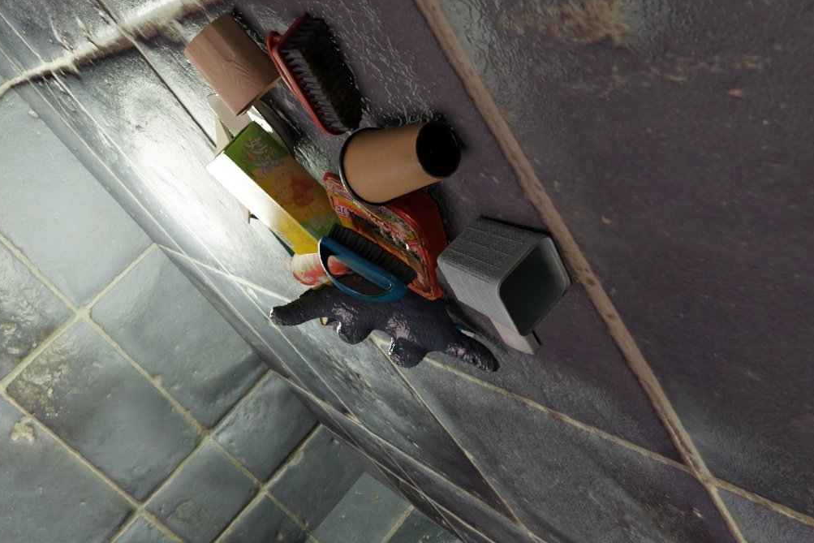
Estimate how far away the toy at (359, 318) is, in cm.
114.1
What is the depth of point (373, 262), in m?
0.917
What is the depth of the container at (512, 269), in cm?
84.6
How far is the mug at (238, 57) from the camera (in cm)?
97.3
